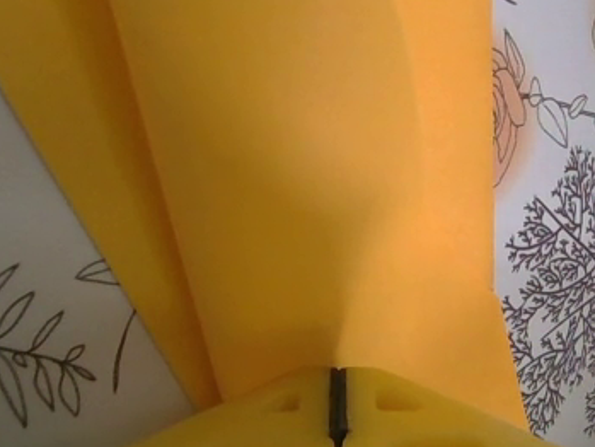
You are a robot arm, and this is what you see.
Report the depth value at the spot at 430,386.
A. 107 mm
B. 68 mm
A. 107 mm
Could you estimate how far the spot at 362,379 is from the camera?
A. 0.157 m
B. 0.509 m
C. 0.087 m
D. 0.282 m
C. 0.087 m
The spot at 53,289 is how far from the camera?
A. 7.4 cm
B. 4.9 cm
A. 7.4 cm
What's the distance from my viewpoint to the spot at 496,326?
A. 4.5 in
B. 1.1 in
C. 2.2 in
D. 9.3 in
A. 4.5 in
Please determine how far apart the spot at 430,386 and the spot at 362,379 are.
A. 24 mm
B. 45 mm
A. 24 mm
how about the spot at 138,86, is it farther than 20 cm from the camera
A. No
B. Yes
A. No
